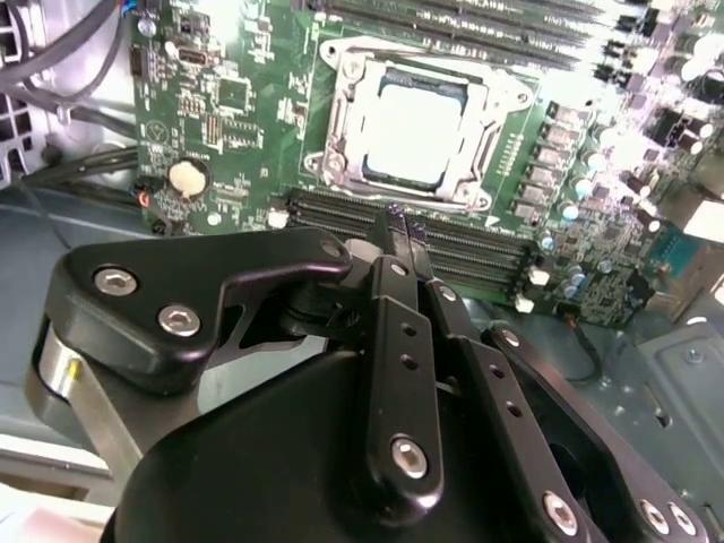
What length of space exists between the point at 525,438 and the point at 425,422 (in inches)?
0.76

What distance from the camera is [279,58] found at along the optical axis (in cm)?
21.4

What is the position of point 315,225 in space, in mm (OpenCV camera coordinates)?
(-26, -25, 258)

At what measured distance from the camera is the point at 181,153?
243mm

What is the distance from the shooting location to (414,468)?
61 mm

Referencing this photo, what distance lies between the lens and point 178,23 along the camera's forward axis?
8.21 inches

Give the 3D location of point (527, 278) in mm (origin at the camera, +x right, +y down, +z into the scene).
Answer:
(94, 5, 253)

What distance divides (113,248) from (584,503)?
0.100m

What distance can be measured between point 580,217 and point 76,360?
243mm

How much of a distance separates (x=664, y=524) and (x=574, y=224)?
0.645 ft

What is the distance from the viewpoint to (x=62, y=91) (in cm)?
24.5

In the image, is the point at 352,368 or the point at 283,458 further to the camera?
the point at 352,368

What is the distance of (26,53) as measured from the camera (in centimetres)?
23.2

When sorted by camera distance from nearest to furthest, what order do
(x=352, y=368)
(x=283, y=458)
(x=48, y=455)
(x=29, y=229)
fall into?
(x=283, y=458) < (x=352, y=368) < (x=48, y=455) < (x=29, y=229)

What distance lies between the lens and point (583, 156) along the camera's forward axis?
22.6 centimetres

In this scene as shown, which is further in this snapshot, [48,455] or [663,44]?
[663,44]

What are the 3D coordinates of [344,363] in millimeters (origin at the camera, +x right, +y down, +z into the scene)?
(-3, 18, 86)

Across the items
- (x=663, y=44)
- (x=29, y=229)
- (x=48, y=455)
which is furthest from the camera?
(x=29, y=229)

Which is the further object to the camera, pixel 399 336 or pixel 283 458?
pixel 399 336

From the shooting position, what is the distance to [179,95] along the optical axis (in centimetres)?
22.7

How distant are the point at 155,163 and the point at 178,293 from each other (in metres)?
0.200

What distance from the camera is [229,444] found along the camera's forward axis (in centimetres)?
6.1

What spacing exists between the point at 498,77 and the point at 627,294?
0.154 meters
